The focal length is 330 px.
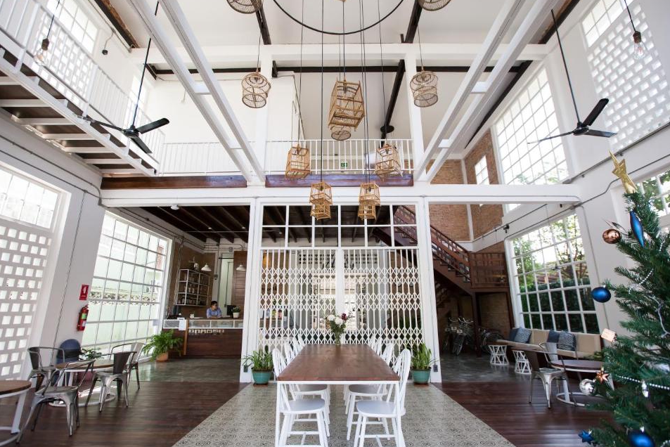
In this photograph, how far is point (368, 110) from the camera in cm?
891

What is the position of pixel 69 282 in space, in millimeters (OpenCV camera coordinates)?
(-4504, 1004, 5557)

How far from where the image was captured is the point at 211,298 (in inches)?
415

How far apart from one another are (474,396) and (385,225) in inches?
123

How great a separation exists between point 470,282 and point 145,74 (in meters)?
8.99

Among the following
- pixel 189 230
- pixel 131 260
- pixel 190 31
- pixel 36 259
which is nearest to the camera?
pixel 190 31

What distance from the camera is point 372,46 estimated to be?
684 centimetres

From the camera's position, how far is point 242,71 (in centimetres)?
764

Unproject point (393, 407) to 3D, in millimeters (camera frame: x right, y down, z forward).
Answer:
(474, 1496, 2665)

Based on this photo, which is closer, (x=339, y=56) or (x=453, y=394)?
(x=453, y=394)

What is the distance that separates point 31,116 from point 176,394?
433 centimetres

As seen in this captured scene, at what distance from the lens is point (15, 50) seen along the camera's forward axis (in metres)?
3.65

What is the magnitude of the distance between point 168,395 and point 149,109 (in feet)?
20.1

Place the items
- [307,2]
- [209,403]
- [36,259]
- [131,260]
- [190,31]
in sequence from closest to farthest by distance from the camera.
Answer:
1. [190,31]
2. [209,403]
3. [36,259]
4. [307,2]
5. [131,260]

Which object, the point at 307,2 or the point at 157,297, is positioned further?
the point at 157,297

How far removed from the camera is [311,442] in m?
2.93

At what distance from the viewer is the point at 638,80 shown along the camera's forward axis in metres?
4.81

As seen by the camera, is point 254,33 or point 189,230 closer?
point 254,33

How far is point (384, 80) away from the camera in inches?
313

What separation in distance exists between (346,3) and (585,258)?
6486mm

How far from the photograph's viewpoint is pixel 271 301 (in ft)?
19.1

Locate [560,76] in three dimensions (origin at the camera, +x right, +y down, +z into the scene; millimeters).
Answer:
(4506, -2932, 6466)

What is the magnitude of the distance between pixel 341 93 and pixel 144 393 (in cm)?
485
